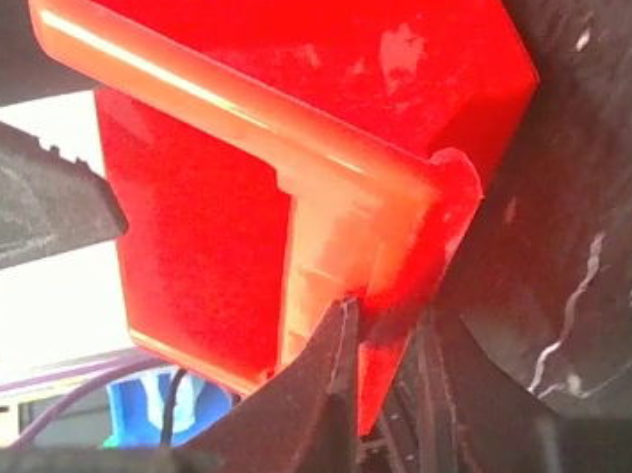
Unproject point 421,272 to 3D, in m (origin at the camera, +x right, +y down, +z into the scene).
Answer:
(0.017, 0.006, 0.124)

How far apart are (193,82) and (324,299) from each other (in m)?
0.048

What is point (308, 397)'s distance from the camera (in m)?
0.095

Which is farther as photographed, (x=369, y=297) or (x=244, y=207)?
(x=244, y=207)

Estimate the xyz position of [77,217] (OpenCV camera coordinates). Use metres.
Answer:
(-0.040, -0.003, 0.137)

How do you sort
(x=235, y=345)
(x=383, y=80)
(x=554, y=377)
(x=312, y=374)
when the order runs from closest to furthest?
(x=312, y=374) < (x=383, y=80) < (x=554, y=377) < (x=235, y=345)

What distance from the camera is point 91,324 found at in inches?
29.50

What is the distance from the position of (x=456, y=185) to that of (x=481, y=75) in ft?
0.091

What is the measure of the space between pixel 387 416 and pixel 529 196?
133mm

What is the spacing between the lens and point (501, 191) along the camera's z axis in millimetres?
160

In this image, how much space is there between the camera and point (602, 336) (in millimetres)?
131

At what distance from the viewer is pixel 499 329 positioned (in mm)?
171

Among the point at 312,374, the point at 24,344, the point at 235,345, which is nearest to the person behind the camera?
the point at 312,374

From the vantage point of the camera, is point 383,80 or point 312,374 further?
point 383,80

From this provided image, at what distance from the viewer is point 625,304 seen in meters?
0.123

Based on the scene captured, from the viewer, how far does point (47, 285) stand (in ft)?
2.333

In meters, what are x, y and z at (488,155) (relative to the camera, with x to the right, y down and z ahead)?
(0.032, -0.015, 0.138)

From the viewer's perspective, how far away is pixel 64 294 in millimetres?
722

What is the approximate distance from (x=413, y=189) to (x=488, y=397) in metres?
0.031

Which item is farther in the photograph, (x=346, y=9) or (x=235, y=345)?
(x=235, y=345)

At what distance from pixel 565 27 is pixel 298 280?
2.59 inches

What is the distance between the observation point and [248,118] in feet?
0.366

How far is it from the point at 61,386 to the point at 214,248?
546mm
